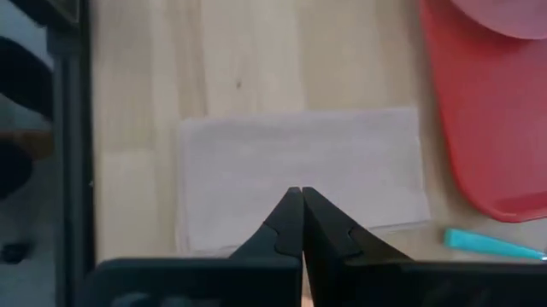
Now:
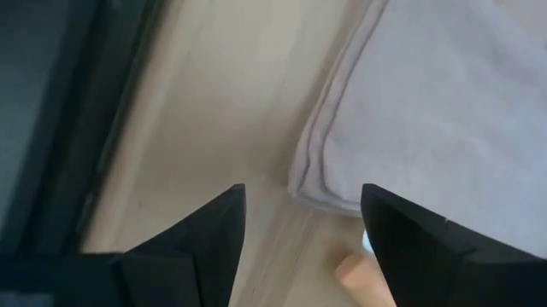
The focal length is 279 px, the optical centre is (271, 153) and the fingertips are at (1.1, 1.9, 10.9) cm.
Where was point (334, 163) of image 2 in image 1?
[194, 235]
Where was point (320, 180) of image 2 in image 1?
[188, 247]
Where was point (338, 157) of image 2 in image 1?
[196, 230]
